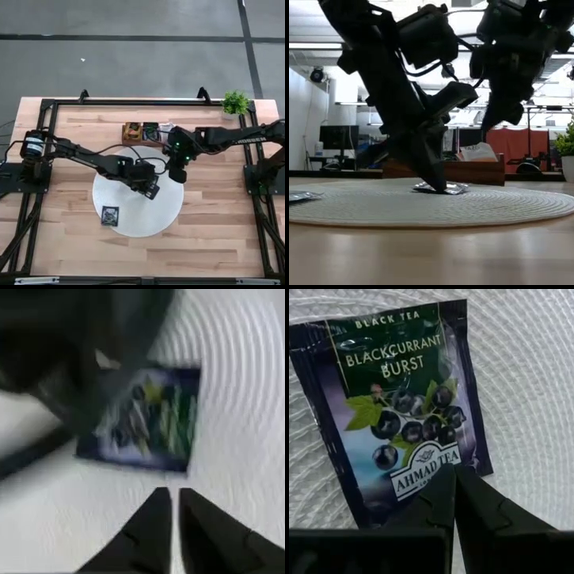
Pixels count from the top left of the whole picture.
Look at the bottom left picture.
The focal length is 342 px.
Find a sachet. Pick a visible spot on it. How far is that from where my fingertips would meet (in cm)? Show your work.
Where the fingertips would meet: at (178, 501), depth ≈ 10.9 cm
Sachet: at (145, 420), depth ≈ 21.0 cm
Forward = object depth − fingertip depth = 21.0 − 10.9 = 10.1 cm
Right of the fingertips ≈ -1.0 cm
Down from the fingertips ≈ -3.3 cm
Distance = √(forward² + right² + down²) = √(10.1² + (-1.0)² + (-3.3)²) = 10.7 cm
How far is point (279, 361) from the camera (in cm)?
19.5
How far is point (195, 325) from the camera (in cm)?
21.5
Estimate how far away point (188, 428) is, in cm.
20.2
